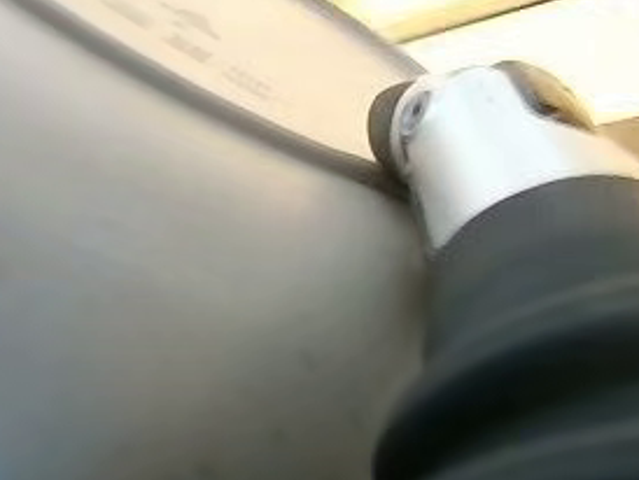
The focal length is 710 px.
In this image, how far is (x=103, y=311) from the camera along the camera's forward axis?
0.240 feet

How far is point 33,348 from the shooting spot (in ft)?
0.23

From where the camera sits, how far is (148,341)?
0.07 m

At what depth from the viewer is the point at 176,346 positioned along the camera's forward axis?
2.98 inches

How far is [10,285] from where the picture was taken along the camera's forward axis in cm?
7.1
